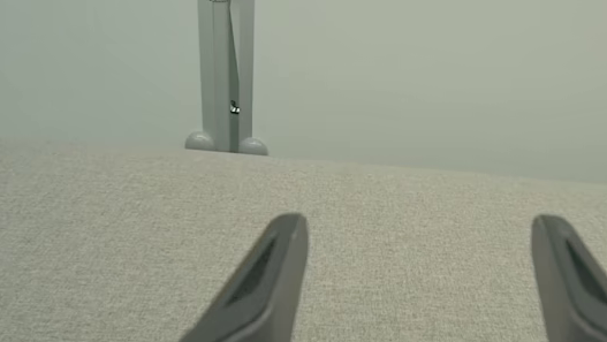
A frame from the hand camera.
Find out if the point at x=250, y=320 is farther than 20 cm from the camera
No

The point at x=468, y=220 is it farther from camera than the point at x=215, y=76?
No

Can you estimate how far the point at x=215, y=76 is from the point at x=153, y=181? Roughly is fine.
Roughly 35 cm

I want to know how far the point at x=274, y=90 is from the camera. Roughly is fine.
Roughly 75 cm

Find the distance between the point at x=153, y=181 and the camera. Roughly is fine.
Roughly 41 cm

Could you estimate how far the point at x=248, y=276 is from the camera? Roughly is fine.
Roughly 9 cm

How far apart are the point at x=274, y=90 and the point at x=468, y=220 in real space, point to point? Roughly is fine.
Roughly 42 cm

